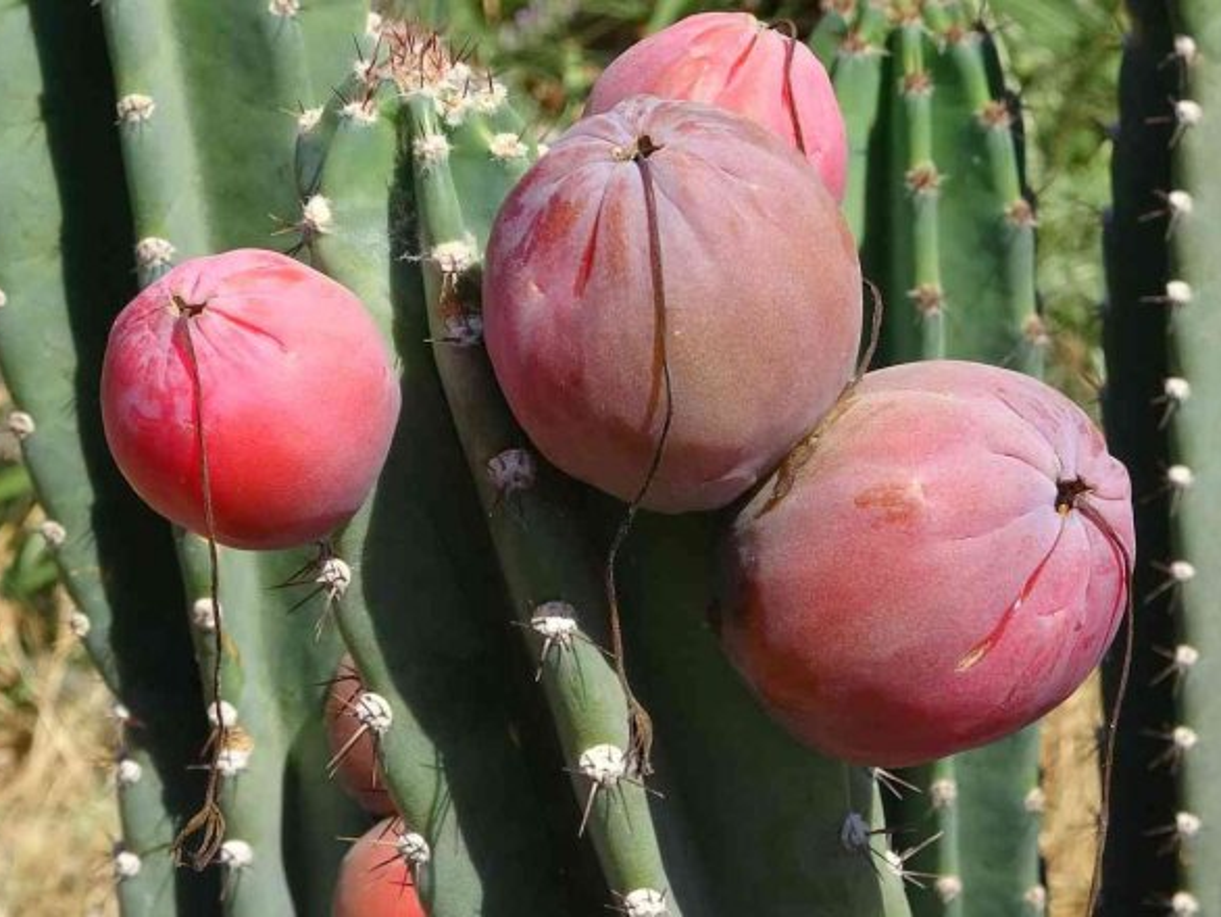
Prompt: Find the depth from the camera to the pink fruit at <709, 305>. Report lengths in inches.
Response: 17.0

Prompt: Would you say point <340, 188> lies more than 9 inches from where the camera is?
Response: Yes.

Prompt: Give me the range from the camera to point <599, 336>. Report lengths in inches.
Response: 17.1

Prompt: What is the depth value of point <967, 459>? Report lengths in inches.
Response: 17.5

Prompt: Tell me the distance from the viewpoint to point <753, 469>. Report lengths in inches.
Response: 17.9

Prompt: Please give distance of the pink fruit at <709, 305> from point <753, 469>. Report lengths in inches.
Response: 1.3

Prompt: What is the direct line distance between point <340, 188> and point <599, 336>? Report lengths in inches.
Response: 2.7

